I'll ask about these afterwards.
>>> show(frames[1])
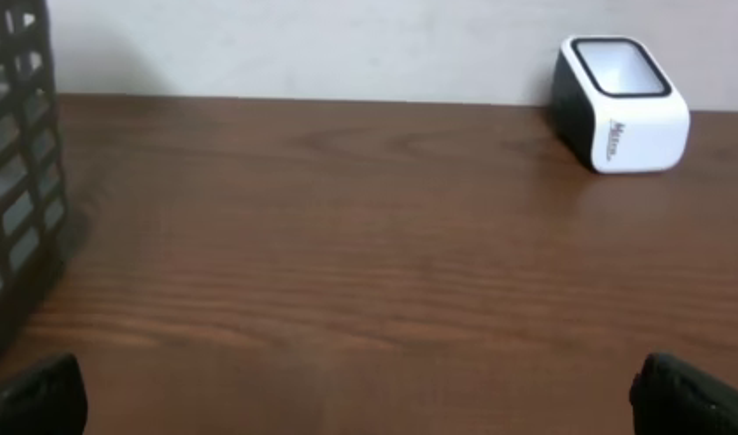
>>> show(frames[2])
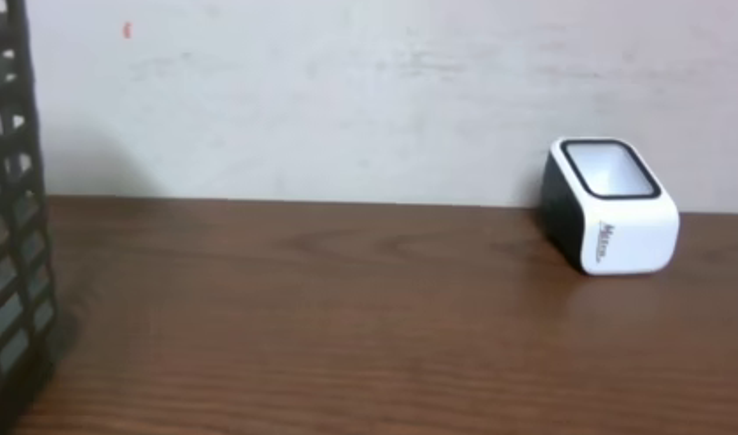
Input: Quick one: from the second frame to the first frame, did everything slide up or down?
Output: up
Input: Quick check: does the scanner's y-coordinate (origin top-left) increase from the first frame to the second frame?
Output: yes
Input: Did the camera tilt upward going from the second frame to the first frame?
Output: no
